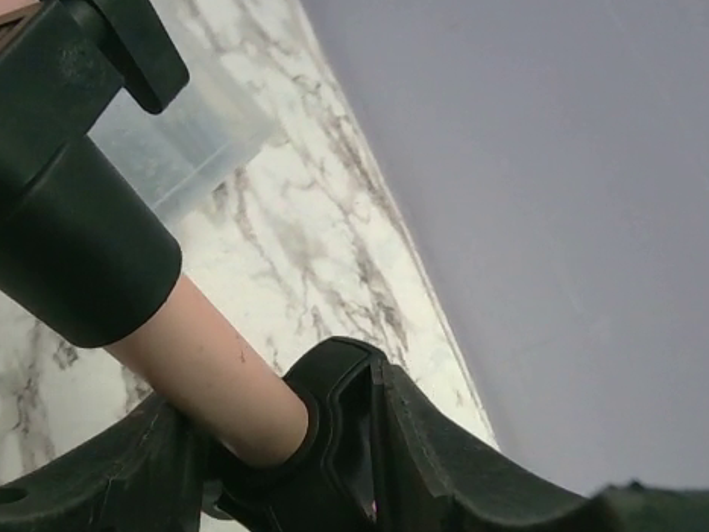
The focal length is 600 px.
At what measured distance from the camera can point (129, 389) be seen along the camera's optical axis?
27.8 cm

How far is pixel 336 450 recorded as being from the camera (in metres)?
0.128

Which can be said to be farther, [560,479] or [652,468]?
[560,479]

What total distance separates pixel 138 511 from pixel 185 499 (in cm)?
2.8

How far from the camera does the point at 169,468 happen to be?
98 mm

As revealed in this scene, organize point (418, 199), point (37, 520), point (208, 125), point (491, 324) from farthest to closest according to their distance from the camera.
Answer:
point (418, 199)
point (491, 324)
point (208, 125)
point (37, 520)

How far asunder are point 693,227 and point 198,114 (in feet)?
1.180

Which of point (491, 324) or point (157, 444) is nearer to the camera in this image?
point (157, 444)

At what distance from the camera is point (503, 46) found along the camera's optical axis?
551mm

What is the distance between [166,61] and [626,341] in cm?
45.3

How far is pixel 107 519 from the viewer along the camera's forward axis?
7.0 centimetres

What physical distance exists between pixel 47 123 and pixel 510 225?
0.490 meters

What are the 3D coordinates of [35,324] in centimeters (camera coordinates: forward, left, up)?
(25.9, 14.4, -2.6)

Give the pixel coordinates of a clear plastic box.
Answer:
[175, 148]

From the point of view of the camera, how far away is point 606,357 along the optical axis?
48.0 cm

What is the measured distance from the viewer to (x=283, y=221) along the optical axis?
0.440 metres

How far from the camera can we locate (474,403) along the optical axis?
1.681 ft

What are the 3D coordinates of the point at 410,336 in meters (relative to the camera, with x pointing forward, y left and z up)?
(0.491, -0.046, -0.058)
